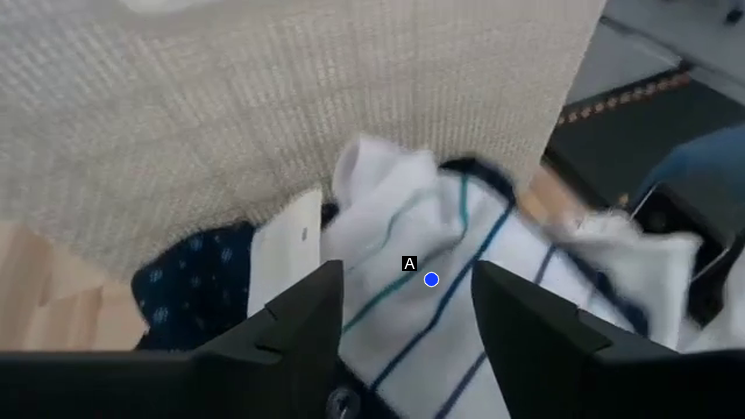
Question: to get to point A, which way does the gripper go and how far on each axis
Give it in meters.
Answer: right 0.007 metres, down 0.005 metres and forward 0.008 metres

